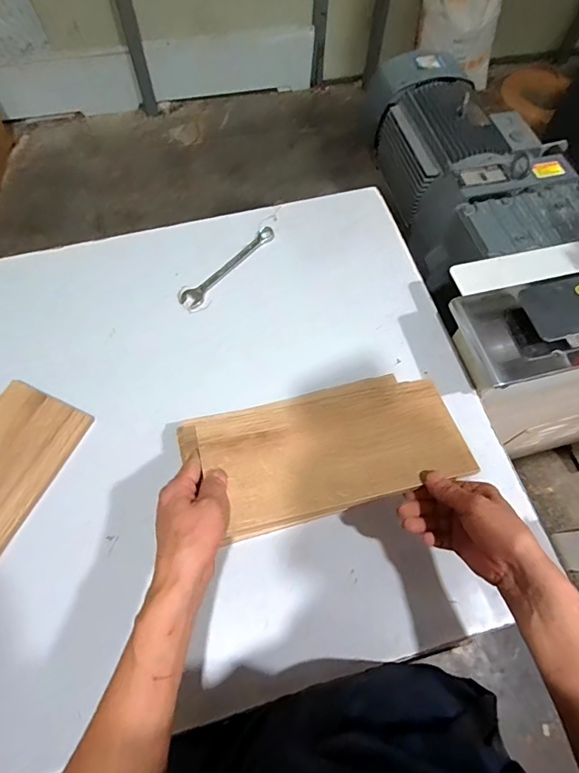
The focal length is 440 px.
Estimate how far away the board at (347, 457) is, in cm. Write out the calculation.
Edges: (180, 458), (435, 387)
Real size across the line of sight: about 30.6 cm
Apparent size = sqrt((435 - 180)^2 + (458 - 387)^2) = 265 px
Distance from the camera = focal length * real size / apparent size = 440 * 30.6 / 265 = 50.8 cm
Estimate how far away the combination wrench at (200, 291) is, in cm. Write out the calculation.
Edges: (181, 306), (274, 234)
Real size across the line of sight: about 18.9 cm
Apparent size = sqrt((274 - 181)^2 + (306 - 234)^2) = 118 px
Distance from the camera = focal length * real size / apparent size = 440 * 18.9 / 118 = 70.5 cm
